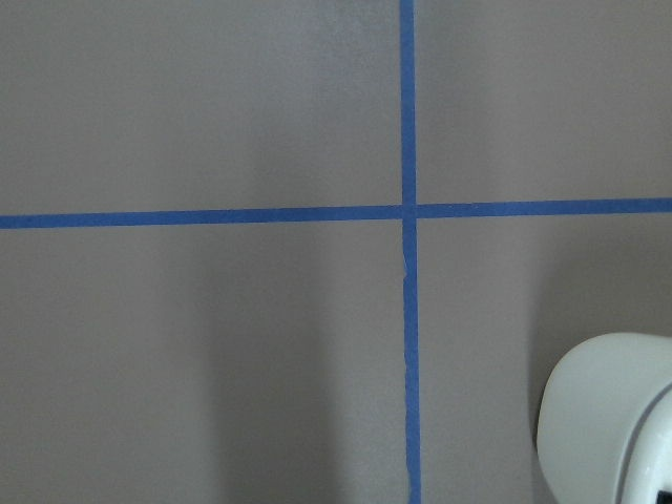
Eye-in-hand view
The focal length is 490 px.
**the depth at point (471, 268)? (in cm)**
34.1 centimetres

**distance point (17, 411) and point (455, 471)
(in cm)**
32.6 centimetres

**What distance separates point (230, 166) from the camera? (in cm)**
35.4 centimetres

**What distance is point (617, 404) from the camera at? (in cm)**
23.2 centimetres

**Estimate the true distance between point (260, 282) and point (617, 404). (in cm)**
23.0 centimetres

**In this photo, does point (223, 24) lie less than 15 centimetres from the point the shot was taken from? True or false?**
False

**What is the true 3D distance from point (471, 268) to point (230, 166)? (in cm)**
18.8 centimetres

